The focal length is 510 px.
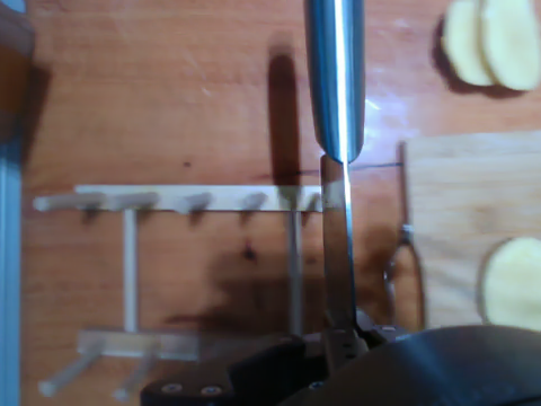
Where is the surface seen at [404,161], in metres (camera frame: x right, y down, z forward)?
(0.104, -0.032, 0.402)

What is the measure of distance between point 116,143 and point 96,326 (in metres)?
0.152

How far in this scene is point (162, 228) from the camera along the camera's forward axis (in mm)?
416

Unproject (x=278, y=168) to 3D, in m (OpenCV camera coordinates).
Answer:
(0.007, -0.028, 0.409)

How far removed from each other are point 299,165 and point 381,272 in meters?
0.107

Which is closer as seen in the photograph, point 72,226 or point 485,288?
point 485,288

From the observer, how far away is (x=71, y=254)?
420mm

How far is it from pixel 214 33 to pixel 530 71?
0.240 meters

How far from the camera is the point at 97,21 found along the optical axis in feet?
1.363

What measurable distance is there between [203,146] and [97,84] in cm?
10.1

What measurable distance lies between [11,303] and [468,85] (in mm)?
410

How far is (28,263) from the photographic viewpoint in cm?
42.3

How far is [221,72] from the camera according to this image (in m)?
0.411

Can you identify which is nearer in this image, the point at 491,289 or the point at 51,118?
the point at 491,289

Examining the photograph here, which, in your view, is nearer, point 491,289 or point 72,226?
point 491,289

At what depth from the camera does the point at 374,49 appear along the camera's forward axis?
1.324 ft

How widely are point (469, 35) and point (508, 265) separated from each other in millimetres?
170

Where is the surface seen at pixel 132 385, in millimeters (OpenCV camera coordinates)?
(-90, 119, 331)

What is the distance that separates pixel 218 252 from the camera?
41.3 cm

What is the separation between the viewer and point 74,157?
1.373ft

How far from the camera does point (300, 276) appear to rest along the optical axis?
408 mm
